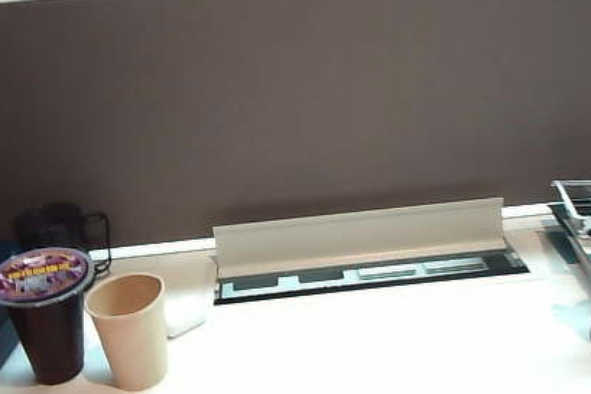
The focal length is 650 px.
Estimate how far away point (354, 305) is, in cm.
72.9
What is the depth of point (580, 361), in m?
0.61
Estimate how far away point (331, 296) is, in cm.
74.9
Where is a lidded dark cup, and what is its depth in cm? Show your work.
Location: (45, 312)
Opposite edges: (23, 252), (83, 352)
Size in pixels = sqrt((83 - 23)^2 + (352 - 252)^2) = 117 px
Real size ≈ 11.4 cm
Depth = focal length * real size / size in pixels = 650 * 11.4 / 117 = 63.3 cm
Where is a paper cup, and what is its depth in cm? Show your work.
Location: (129, 329)
Opposite edges: (124, 275), (128, 390)
Size in pixels = sqrt((128 - 124)^2 + (390 - 275)^2) = 115 px
Real size ≈ 10.9 cm
Depth = focal length * real size / size in pixels = 650 * 10.9 / 115 = 61.6 cm
